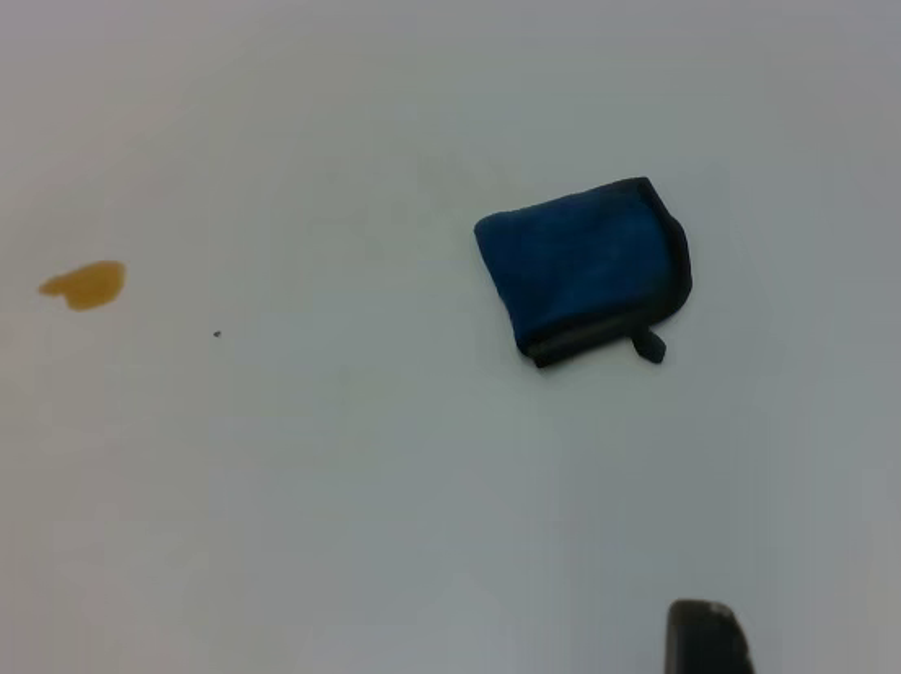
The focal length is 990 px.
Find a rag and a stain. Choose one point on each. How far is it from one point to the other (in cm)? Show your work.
Rag: pixel (585, 271), depth ≈ 57.0 cm
Stain: pixel (85, 285), depth ≈ 60.5 cm
Difference across the image ≈ 30.1 cm
Depth difference = 60.5 - 57.0 = 3.5 cm
Total distance = √(difference across the image² + depth difference²) = √(30.1² + 3.5²) = 30.3 cm
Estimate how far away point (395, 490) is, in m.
0.521
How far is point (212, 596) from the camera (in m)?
0.496
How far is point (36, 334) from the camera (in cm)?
58.8
